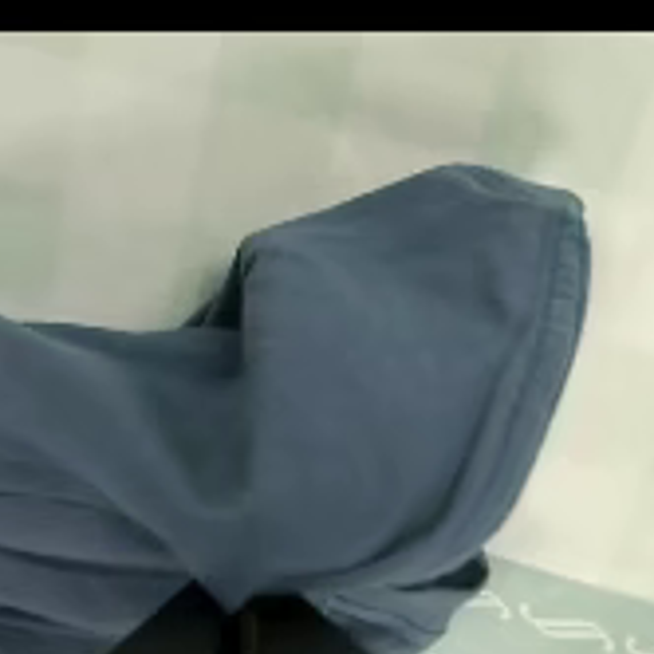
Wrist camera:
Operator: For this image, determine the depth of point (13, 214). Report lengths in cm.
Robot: About 29.4 centimetres
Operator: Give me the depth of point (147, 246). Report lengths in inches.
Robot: About 11.5 inches
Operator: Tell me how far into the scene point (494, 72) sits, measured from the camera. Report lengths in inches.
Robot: About 10.5 inches
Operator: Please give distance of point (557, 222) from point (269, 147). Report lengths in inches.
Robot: About 3.4 inches
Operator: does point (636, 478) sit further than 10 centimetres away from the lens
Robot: Yep
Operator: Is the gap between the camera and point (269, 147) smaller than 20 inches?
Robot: Yep
